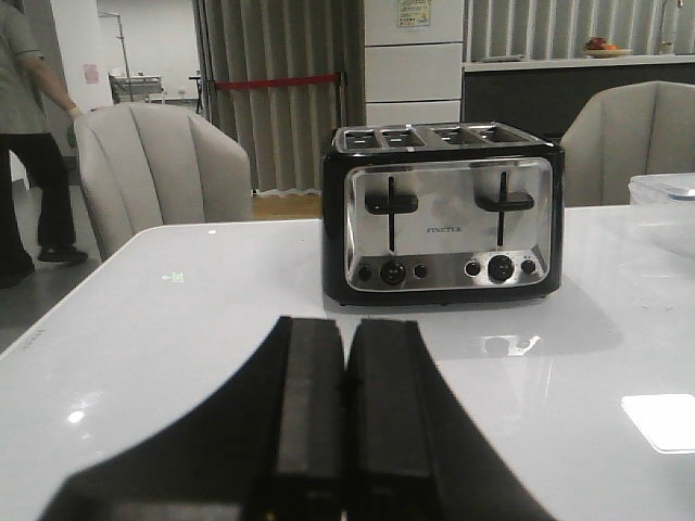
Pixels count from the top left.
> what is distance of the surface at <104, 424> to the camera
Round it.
42 cm
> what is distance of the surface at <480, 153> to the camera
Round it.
54 cm
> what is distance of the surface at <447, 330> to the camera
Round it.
54 cm
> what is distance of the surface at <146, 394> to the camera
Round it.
46 cm
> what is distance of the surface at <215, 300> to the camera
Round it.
64 cm
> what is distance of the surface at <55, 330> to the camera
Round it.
58 cm
